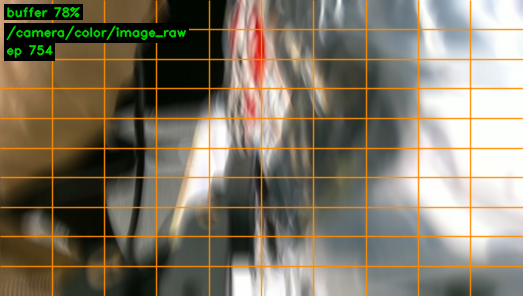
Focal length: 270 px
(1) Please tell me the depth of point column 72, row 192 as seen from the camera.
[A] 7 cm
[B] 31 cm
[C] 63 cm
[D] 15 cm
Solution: [B] 31 cm
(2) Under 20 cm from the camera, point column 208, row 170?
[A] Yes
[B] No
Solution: [B] No
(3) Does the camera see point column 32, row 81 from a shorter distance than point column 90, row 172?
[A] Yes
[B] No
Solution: [A] Yes
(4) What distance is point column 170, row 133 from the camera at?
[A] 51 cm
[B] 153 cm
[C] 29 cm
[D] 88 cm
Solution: [B] 153 cm
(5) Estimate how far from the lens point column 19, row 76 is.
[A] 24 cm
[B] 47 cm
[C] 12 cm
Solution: [A] 24 cm
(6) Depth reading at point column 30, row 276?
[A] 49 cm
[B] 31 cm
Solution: [B] 31 cm
